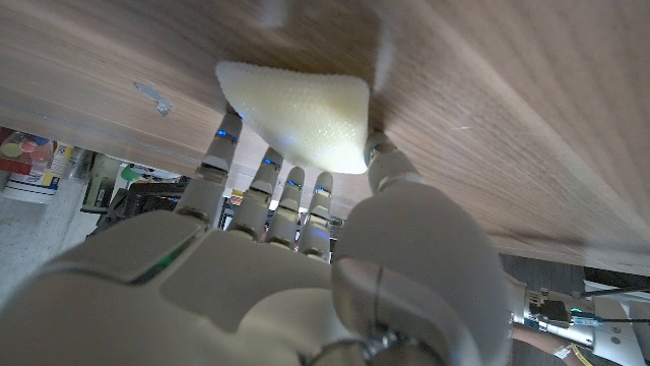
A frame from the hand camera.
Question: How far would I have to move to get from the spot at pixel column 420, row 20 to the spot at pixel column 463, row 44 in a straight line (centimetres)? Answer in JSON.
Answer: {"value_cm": 1.8}

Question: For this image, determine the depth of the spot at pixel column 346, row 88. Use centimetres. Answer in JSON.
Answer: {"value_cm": 9.0}

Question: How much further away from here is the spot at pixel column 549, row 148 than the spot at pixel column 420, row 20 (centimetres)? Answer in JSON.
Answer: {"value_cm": 5.1}

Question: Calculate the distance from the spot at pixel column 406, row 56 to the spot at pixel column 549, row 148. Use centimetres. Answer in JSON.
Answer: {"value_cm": 10.4}

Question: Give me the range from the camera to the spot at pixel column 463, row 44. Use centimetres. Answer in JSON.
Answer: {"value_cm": 7.7}

